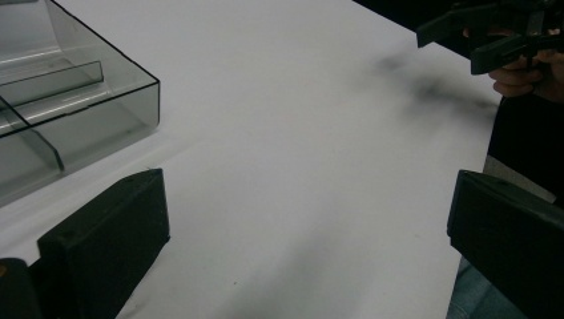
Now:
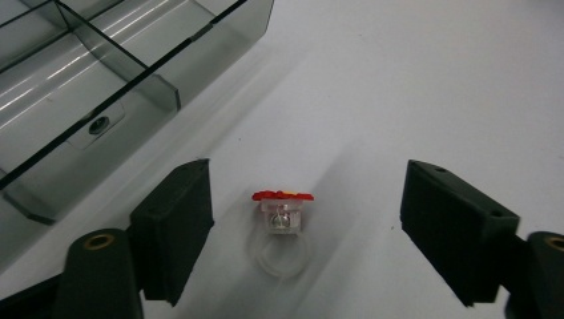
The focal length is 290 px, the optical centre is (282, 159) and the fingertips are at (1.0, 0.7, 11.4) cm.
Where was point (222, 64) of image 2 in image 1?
[117, 141]
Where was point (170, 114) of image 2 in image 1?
[55, 172]
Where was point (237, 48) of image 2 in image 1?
[135, 131]
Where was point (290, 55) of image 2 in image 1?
[185, 141]
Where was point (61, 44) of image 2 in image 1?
out of view
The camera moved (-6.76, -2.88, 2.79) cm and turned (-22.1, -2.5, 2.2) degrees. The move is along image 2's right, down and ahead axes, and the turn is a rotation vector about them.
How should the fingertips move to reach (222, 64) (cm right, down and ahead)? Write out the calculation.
In image 1: (117, 141)
Lens distortion: small
Corrected for the turn = (117, 141) rotated by (22.1, 2.5, -2.2) degrees = (115, 29)
Parallax in x = 115 − 222 = -107 px
Pixels from centre = 115 − 282 = -167 px
Depth = (focal length × move right − pixels from centre × move ahead) / parallax = (290 × (-6.76) − (-167) × 2.79) / (-107) = (-1960.4 − (-465.93)) / (-107) = -1494.47 / (-107) = 14.0 cm
Right of the camera = (x − centre x) × depth / focal length = (222 − 282) × 14.0 / 290 = -2.9 cm
Down from the camera = (y − centre y) × depth / focal length = (64 − 159) × 14.0 / 290 = -4.6 cm
Offset = (right, down, depth) − fingertips = (-2.9, -4.6, 14.0) − (1.0, 0.7, 11.4) = (-3.9, -5.3, 2.6) cm
Between the fingers? no
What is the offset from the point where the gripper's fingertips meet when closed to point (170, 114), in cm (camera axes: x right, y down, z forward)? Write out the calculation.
In image 1: (55, 172)
Lens distortion: small
Corrected for the turn = (55, 172) rotated by (22.1, 2.5, -2.2) degrees = (62, 67)
Parallax in x = 62 − 170 = -108 px
Pixels from centre = 62 − 282 = -220 px
Depth = (focal length × move right − pixels from centre × move ahead) / parallax = (290 × (-6.76) − (-220) × 2.79) / (-108) = (-1960.4 − (-613.8)) / (-108) = -1346.6 / (-108) = 12.5 cm
Right of the camera = (x − centre x) × depth / focal length = (170 − 282) × 12.5 / 290 = -4.8 cm
Down from the camera = (y − centre y) × depth / focal length = (114 − 159) × 12.5 / 290 = -1.9 cm
Offset = (right, down, depth) − fingertips = (-4.8, -1.9, 12.5) − (1.0, 0.7, 11.4) = (-5.8, -2.6, 1.1) cm
Between the fingers? no
